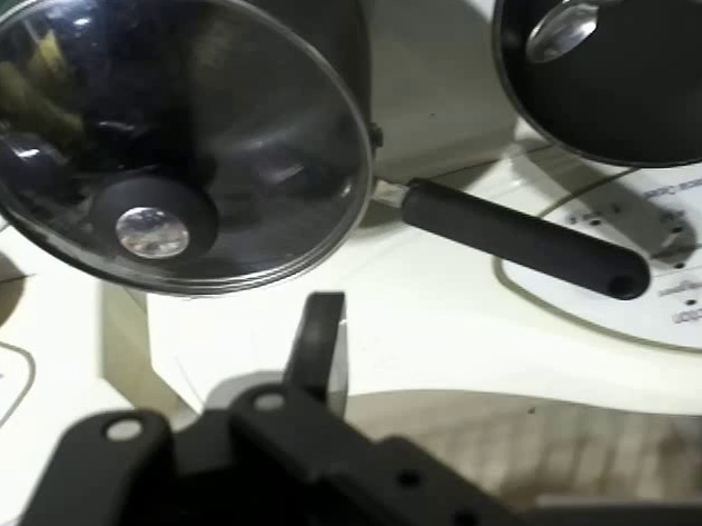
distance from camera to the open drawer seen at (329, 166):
not visible
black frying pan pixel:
(690, 67)
